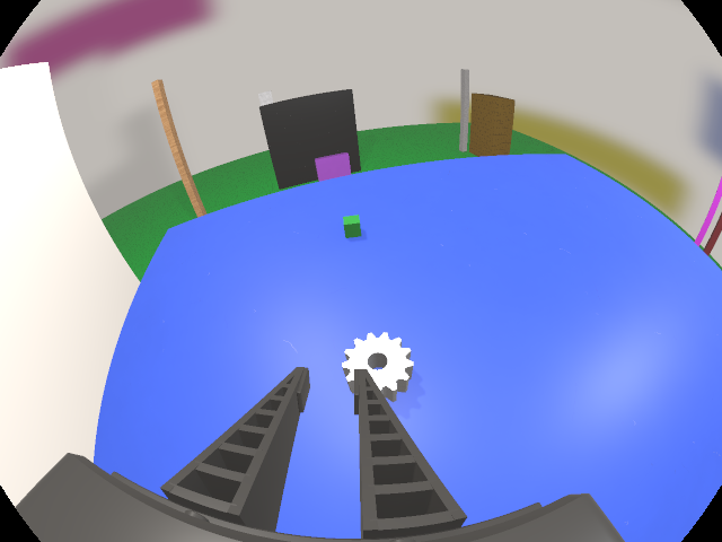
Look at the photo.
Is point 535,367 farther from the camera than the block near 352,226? no
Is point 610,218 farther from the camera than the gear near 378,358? yes
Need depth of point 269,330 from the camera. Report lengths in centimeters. That's 23.0 cm.
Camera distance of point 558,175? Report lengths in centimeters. I'd say 45.9 cm.
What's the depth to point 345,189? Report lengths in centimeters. Depth: 44.1 cm.
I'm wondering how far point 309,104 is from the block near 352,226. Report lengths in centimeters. 236.5 cm
